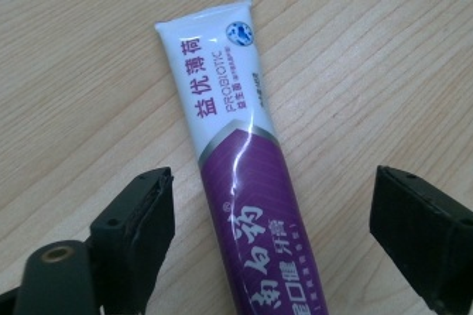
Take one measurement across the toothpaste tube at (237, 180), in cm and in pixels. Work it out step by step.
Actual size ≈ 3.3 cm
Endpoints: (205, 189), (286, 168)
Size in the image = sqrt((286 - 205)^2 + (189 - 168)^2) = 84 px
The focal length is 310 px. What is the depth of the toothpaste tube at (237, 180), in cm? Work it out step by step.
Distance from the camera = focal length * actual size / size in the image = 310 * 3.3 / 84 = 12.2 cm
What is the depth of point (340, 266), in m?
0.130
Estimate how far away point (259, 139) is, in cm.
12.1
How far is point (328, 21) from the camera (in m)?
0.150
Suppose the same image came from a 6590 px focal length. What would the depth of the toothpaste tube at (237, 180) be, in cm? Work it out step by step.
Distance from the camera = focal length * actual size / size in the image = 6590 * 3.3 / 84 = 258.9 cm
